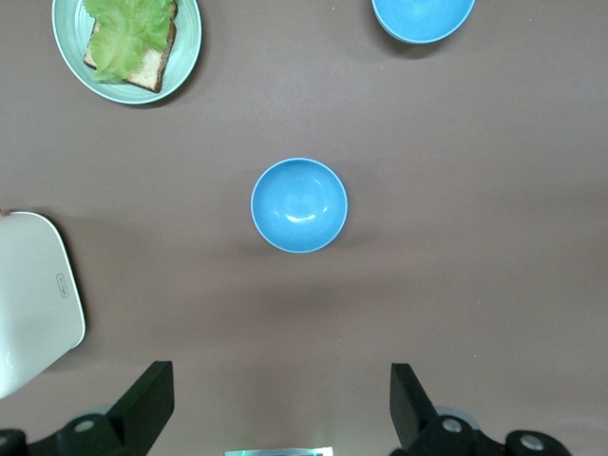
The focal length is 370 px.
the blue bowl at (298,197) forward separation from fingertips along the gripper's pointing direction:
39 cm.
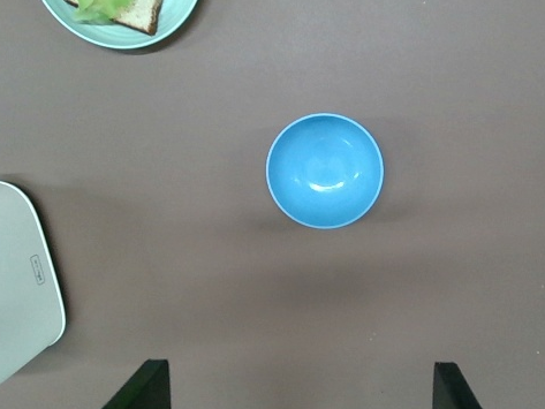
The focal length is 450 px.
the blue bowl at (324,160) forward separation from fingertips along the gripper's pointing direction:
39 cm.
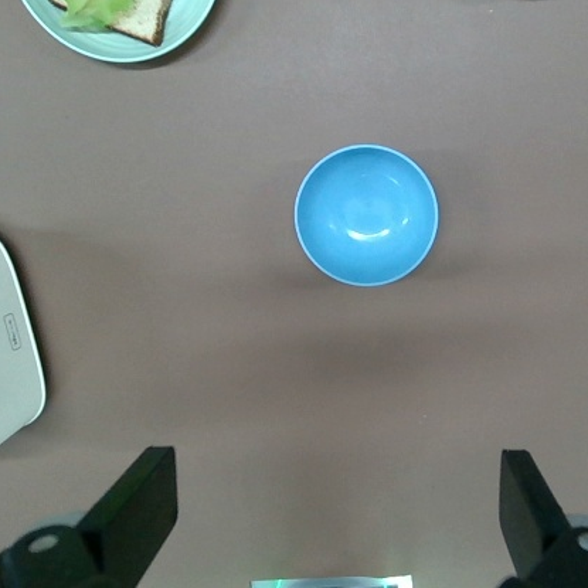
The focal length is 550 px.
the blue bowl at (366,204) forward separation from fingertips along the gripper's pointing direction:
39 cm.
